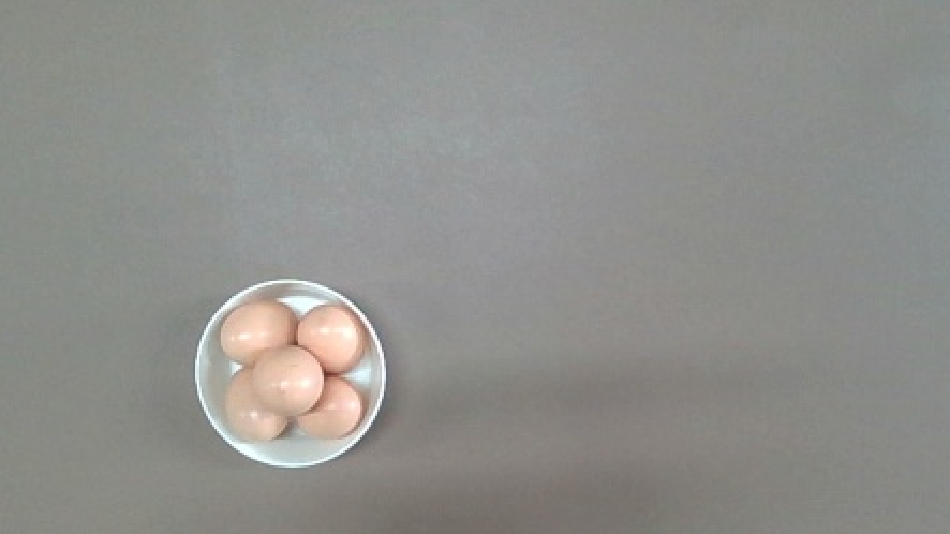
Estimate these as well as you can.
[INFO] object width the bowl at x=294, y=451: 12.1 centimetres
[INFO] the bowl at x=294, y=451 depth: 53.6 centimetres
